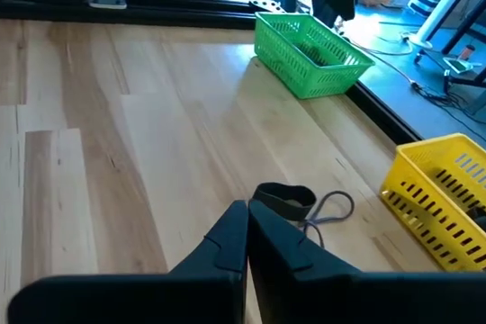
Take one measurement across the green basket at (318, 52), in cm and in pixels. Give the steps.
Actual span ≈ 16.0 cm
Edge pixels: (256, 21), (348, 87)
Span in pixels = sqrt((348 - 256)^2 + (87 - 21)^2) = 113 px
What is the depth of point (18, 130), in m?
0.26
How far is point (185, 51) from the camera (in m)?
0.42
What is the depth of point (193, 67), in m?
0.39
